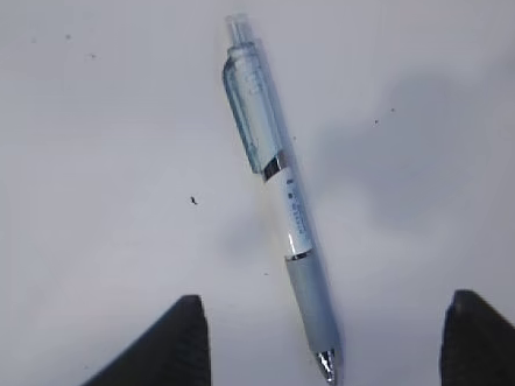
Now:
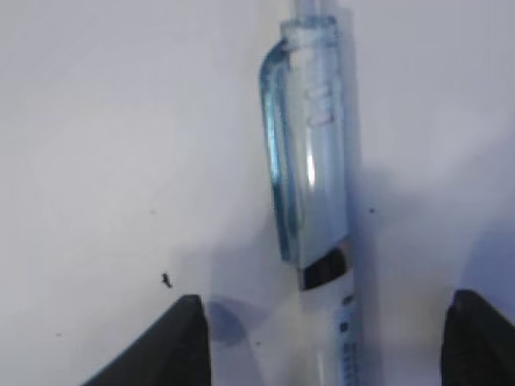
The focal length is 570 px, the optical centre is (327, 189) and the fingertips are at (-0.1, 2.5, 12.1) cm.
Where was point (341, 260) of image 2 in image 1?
[281, 161]
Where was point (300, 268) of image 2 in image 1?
[261, 171]
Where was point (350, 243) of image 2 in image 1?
[284, 153]
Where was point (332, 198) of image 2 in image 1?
[270, 131]
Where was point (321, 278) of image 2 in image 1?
[272, 172]
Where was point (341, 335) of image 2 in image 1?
[290, 200]
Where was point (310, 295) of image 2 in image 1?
[269, 183]
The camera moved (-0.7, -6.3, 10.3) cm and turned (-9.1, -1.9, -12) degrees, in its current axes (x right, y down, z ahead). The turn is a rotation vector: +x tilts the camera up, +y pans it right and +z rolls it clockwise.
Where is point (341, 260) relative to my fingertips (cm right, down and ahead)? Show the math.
In image 1: (281, 161)
Lens distortion: small
Without the rotation = (281, 161) rotated by (9.1, 1.9, 12) degrees = (316, 62)
Disparity in y = 62 − 260 = -198 px
Pixels from centre = 62 − 189 = -127 px
Depth = (focal length × move down − pixels from centre × move ahead) ÷ disparity = (570 × (-6.3) − (-127) × 10.3) ÷ (-198) = (-3591 − (-1308.1)) ÷ (-198) = -2282.9 ÷ (-198) = 11.5 cm
Right of the camera = (x − centre x) × depth ÷ focal length = (341 − 327) × 11.5 ÷ 570 = 0.3 cm
Down from the camera = (y − centre y) × depth ÷ focal length = (260 − 189) × 11.5 ÷ 570 = 1.4 cm
From the fingertips = (right, down, depth) − fingertips = (0.3, 1.4, 11.5) − (-0.1, 2.5, 12.1) = (0.4, -1.1, -0.6) cm
Would the fingertips close on that exact spot? maybe
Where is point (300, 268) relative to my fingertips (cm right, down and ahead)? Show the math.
In image 1: (261, 171)
Lens distortion: small
Without the rotation = (261, 171) rotated by (9.1, 1.9, 12) degrees = (294, 68)
Disparity in y = 68 − 268 = -200 px
Pixels from centre = 68 − 189 = -121 px
Depth = (focal length × move down − pixels from centre × move ahead) ÷ disparity = (570 × (-6.3) − (-121) × 10.3) ÷ (-200) = (-3591 − (-1246.3)) ÷ (-200) = -2344.7 ÷ (-200) = 11.7 cm
Right of the camera = (x − centre x) × depth ÷ focal length = (300 − 327) × 11.7 ÷ 570 = -0.6 cm
Down from the camera = (y − centre y) × depth ÷ focal length = (268 − 189) × 11.7 ÷ 570 = 1.6 cm
From the fingertips = (right, down, depth) − fingertips = (-0.6, 1.6, 11.7) − (-0.1, 2.5, 12.1) = (-0.5, -0.9, -0.4) cm
Would the fingertips close on that exact spot? maybe
